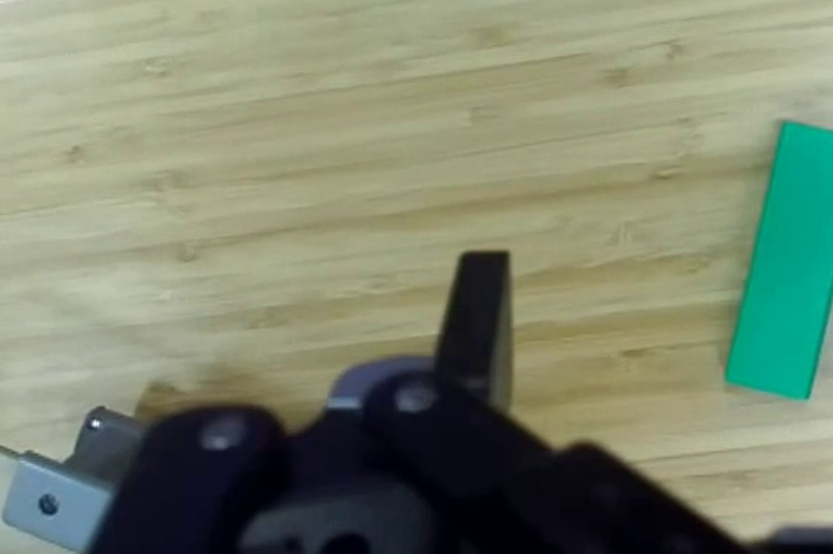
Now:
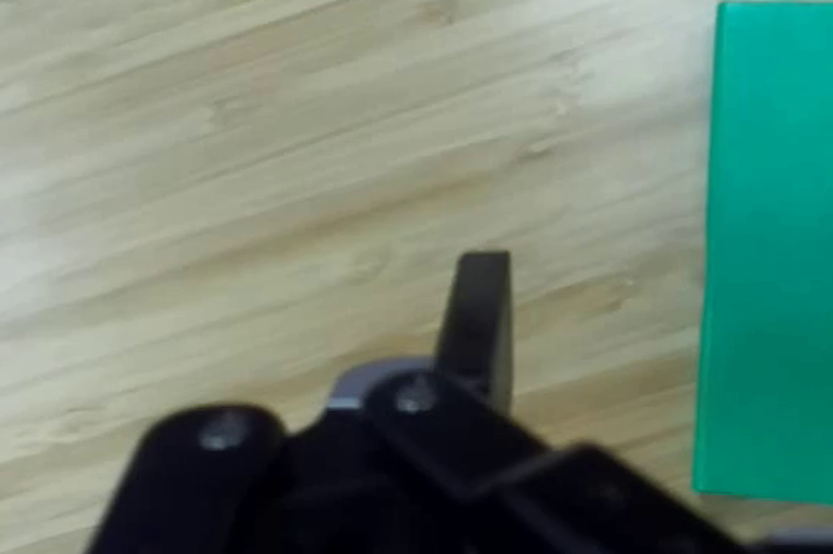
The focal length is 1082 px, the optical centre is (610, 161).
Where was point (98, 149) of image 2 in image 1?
[396, 125]
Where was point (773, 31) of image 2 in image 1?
[811, 145]
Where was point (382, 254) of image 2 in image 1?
[564, 217]
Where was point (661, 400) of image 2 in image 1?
[712, 325]
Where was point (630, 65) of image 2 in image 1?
[725, 133]
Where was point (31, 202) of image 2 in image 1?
[353, 150]
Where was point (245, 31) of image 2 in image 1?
[494, 67]
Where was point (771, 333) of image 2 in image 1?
[781, 310]
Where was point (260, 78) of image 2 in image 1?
[501, 99]
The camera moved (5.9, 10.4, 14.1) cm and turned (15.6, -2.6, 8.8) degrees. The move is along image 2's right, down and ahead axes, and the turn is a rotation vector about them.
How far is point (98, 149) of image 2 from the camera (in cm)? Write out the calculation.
In image 1: (396, 125)
Lens distortion: small
Without the rotation = (396, 125) rotated by (-15.6, 2.6, -8.8) degrees = (461, 453)
Shift in x = 461 - 98 = 363 px
Pixels from centre = 461 - 610 = -149 px
Depth = (focal length * move right - pixels from centre * move ahead) / shift = (1082 * 5.9 - (-149) * 14.1) / 363 = (6383.8 - (-2100.9)) / 363 = 8484.7 / 363 = 23.4 cm
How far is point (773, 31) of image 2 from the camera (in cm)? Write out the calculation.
In image 1: (811, 145)
Lens distortion: small
Without the rotation = (811, 145) rotated by (-15.6, 2.6, -8.8) degrees = (887, 410)
Shift in y = 410 - 31 = 379 px
Pixels from centre = 410 - 161 = 249 px
Depth = (focal length * move down - pixels from centre * move ahead) / shift = (1082 * 10.4 - 249 * 14.1) / 379 = (11252.8 - 3510.9) / 379 = 7741.9 / 379 = 20.4 cm
